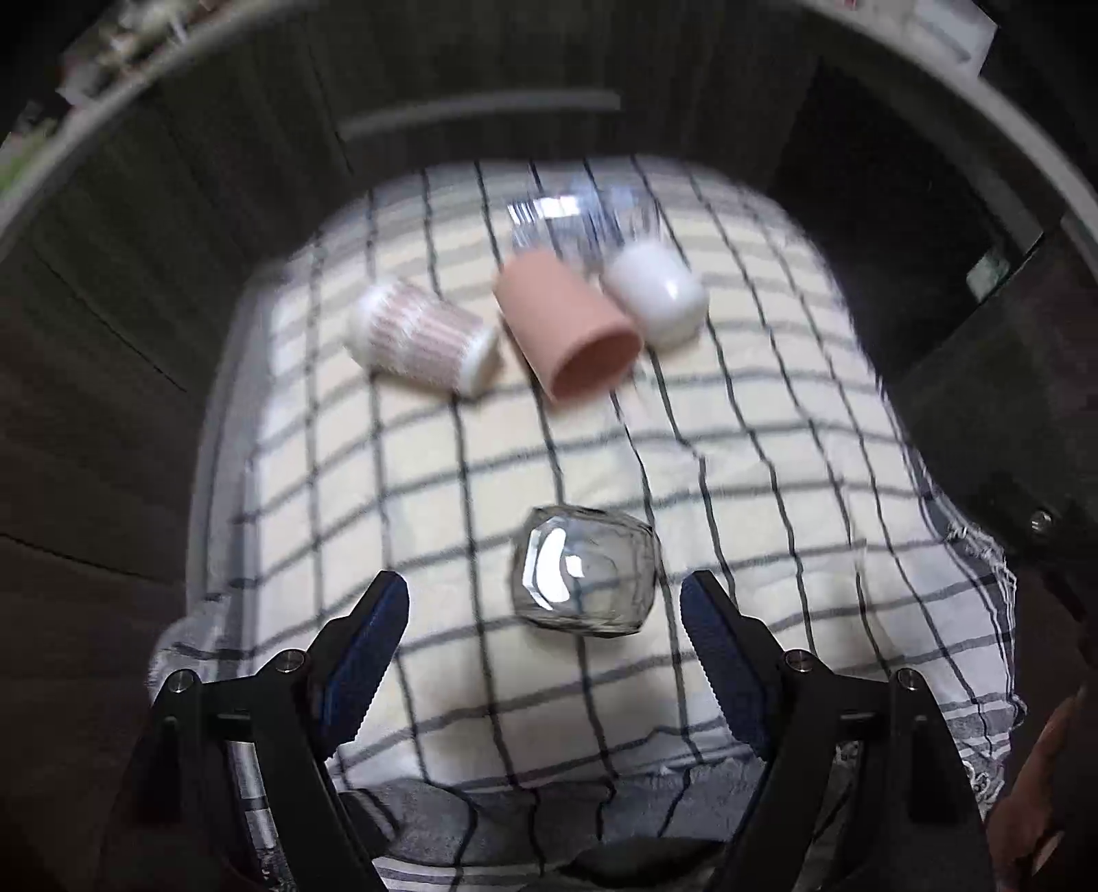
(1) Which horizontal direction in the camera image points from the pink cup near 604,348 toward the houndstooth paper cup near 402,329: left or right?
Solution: Left.
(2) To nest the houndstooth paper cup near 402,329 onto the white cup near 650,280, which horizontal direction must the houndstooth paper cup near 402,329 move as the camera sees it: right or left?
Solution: Right.
